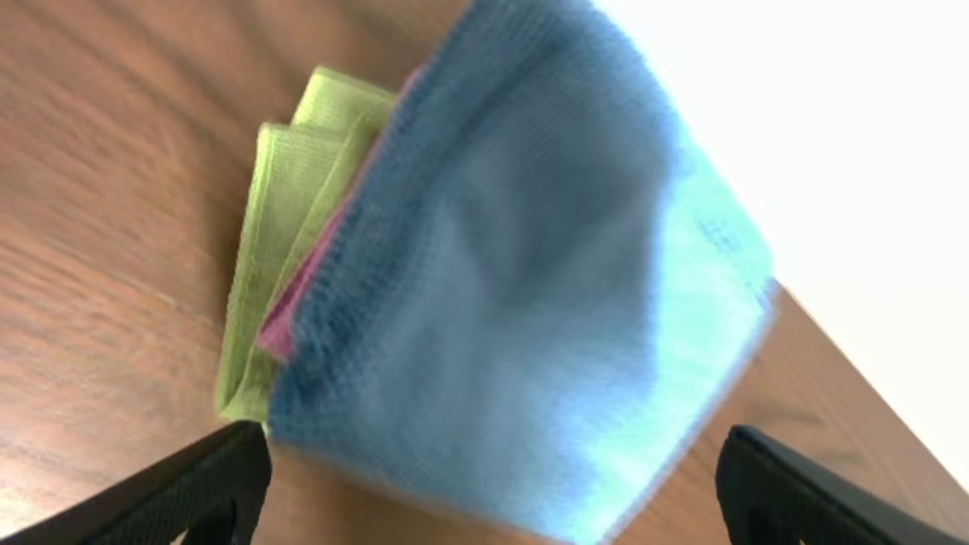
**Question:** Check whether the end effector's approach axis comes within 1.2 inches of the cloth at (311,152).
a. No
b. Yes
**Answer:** a

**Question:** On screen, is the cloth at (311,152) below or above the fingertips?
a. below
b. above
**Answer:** b

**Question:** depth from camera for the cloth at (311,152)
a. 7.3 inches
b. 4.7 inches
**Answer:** a

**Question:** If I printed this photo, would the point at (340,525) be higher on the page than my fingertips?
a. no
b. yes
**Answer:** a

